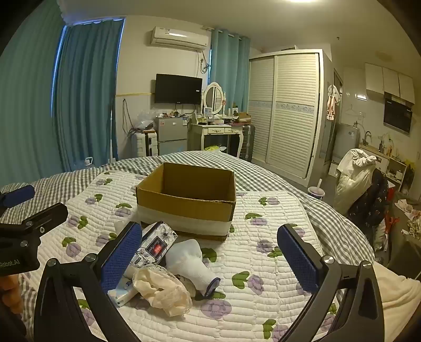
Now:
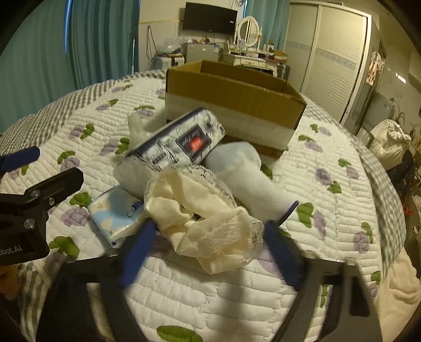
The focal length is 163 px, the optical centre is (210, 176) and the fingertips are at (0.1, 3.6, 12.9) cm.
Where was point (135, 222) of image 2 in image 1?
[129, 292]
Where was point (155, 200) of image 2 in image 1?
[138, 282]
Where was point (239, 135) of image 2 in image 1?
[190, 231]
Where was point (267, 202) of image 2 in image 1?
[199, 280]
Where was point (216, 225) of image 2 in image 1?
[167, 293]
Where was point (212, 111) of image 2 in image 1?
[168, 221]
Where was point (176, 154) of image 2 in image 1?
[146, 257]
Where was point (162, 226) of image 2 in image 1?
[143, 294]
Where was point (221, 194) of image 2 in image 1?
[171, 278]
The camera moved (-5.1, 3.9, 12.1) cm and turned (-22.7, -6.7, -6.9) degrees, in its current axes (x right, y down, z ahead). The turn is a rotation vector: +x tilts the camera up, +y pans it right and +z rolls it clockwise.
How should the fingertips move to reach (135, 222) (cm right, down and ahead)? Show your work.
Match in image 1: (129, 292)
Lens distortion: too large to triangulate
Depth by eye ≈ 12.7 cm
Right of the camera ≈ -6.5 cm
Down from the camera ≈ 4.0 cm
From the fingertips = (right, down, depth) - fingertips = (-6.5, 4.0, 12.7) - (0.1, 3.6, 12.9) = (-6.6, 0.4, -0.2) cm
If I closed now, would that point be between the fingertips? no
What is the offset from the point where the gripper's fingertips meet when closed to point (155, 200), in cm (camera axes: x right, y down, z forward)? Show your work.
Match in image 1: (138, 282)
Lens distortion: too large to triangulate
Depth by eye ≈ 11.0 cm
Right of the camera ≈ -3.9 cm
Down from the camera ≈ 1.7 cm
From the fingertips = (right, down, depth) - fingertips = (-3.9, 1.7, 11.0) - (0.1, 3.6, 12.9) = (-4.0, -1.9, -1.9) cm
If I closed now, would that point be between the fingertips? no
